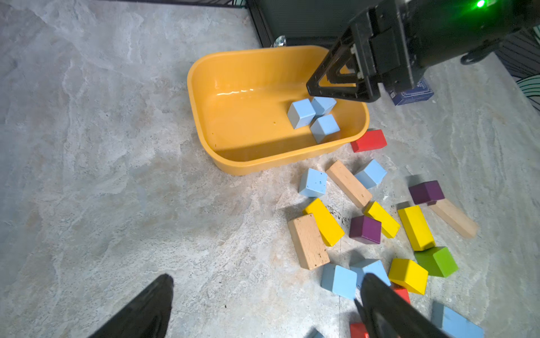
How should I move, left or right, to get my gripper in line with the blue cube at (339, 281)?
Right.

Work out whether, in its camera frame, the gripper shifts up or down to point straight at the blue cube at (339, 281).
Down.

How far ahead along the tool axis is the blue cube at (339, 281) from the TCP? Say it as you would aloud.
Nine centimetres.

